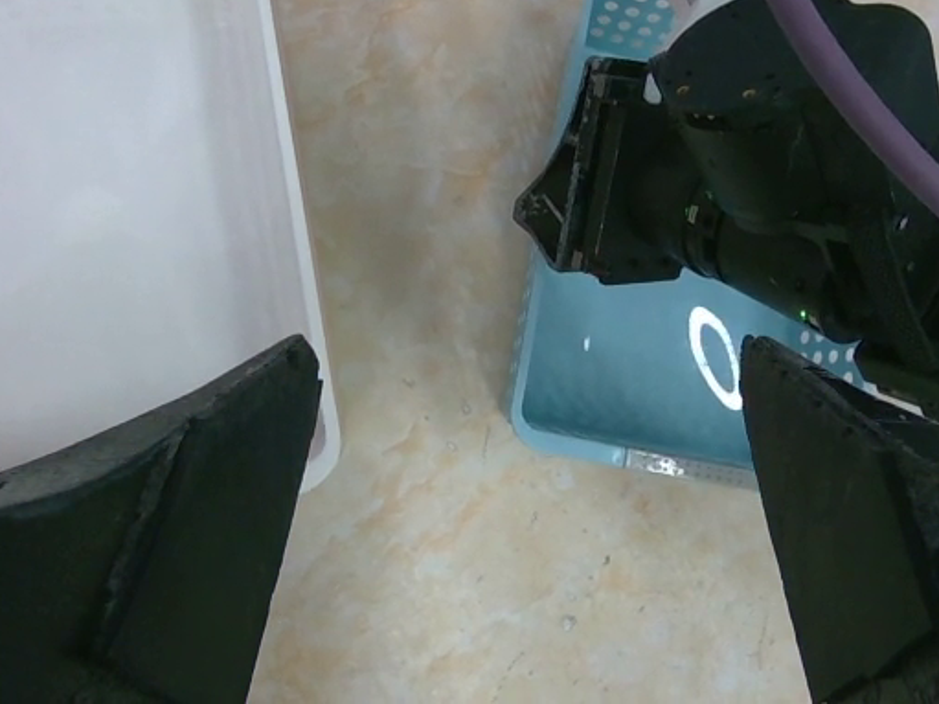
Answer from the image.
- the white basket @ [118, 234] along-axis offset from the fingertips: 15.3 centimetres
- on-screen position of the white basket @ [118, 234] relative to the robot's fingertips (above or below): Above
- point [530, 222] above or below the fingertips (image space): Above
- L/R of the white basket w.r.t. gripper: Left
